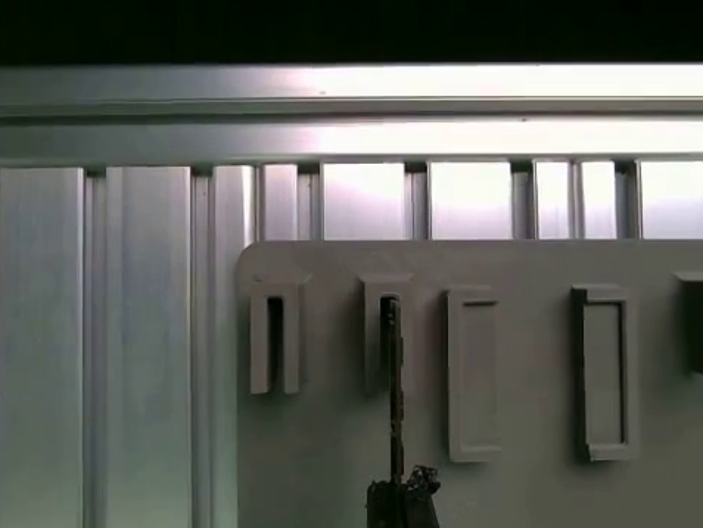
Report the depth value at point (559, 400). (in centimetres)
20.7 centimetres

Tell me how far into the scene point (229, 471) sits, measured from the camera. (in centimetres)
21.0 centimetres

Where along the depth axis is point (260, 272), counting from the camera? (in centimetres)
20.8 centimetres

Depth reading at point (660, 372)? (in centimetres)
20.8 centimetres

